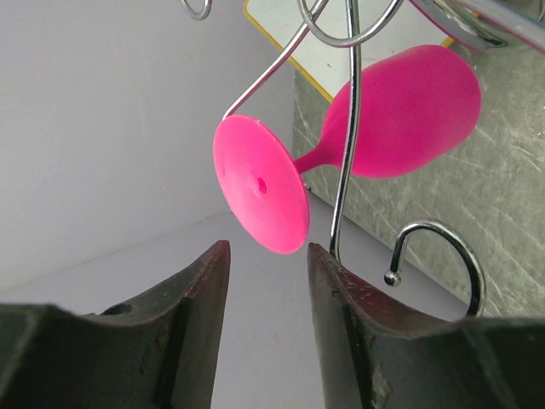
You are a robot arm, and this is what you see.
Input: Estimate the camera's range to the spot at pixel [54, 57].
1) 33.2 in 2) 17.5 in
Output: 2
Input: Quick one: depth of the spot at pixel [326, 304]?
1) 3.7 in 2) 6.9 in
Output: 1
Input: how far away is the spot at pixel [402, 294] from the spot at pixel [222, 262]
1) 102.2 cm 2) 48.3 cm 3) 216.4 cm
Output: 2
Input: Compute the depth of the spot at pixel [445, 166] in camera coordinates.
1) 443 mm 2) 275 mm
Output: 1
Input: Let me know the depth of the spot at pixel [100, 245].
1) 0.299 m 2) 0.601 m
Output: 2
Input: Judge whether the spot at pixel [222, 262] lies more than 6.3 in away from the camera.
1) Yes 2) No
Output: 2
